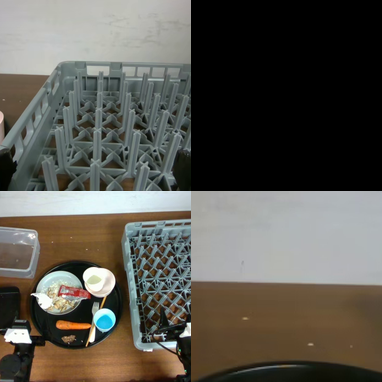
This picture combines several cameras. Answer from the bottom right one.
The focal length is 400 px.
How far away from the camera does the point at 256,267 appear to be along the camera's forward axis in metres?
0.644

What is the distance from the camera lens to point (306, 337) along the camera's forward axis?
1.683 feet

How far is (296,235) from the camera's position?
64.3cm

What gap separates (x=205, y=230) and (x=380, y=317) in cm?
28.2

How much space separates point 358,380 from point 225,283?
0.963ft

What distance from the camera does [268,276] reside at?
656mm

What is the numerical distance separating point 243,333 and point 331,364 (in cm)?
12.7

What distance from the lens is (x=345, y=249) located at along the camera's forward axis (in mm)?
678

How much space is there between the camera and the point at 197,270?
0.617m

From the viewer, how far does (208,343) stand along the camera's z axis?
46.1 centimetres

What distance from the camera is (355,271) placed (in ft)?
2.291

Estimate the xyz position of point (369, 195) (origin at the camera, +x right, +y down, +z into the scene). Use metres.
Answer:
(0.118, -0.134, 0.653)

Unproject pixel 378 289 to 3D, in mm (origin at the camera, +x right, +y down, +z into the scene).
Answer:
(146, 7, 701)

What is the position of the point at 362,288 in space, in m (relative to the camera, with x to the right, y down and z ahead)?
(0.121, 0.005, 0.697)

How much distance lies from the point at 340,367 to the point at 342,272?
0.969 feet

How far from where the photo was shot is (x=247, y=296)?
600 mm

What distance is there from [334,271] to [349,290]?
0.131ft
